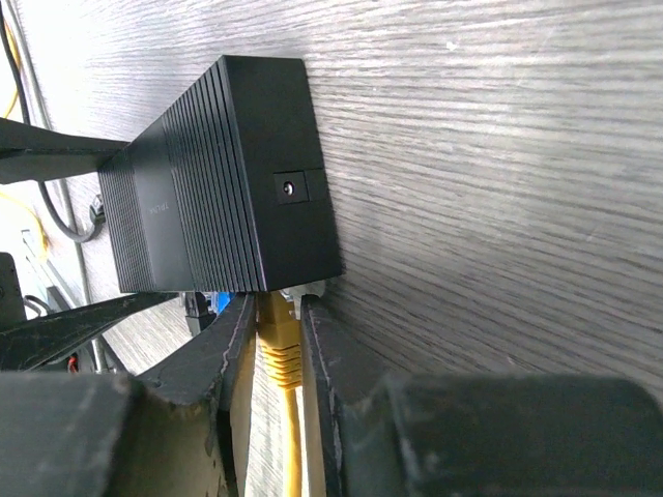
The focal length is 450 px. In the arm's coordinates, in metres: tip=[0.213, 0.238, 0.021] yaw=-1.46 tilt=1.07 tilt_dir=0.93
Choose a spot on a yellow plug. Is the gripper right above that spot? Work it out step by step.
Yellow plug: at (277, 321)
Where the gripper would land: (286, 298)
Gap right in the picture ≈ 0.010 m (measured parallel to the ground, though from here the point appears left of the landing spot)
Gap up in the picture ≈ -0.002 m
Picture right, in the arm's axes = (cos(yaw), sin(yaw)) = (cos(-1.46), sin(-1.46)) = (0.111, -0.994)
Picture up, in the arm's axes = (-sin(yaw), cos(yaw)) = (0.994, 0.111)
Move = gap right × picture right + gap up × picture up = 0.010 × (0.111, -0.994) + (-0.002) × (0.994, 0.111) = (-0.001, -0.010) m
Goal = tip + move = (0.213, 0.238) + (-0.001, -0.010) = (0.212, 0.228) m
Distance to move = √((-0.001)² + (-0.010)²) = 0.010 m
Lined up (within 0.02 m)? 0.010 < 0.02, so yes
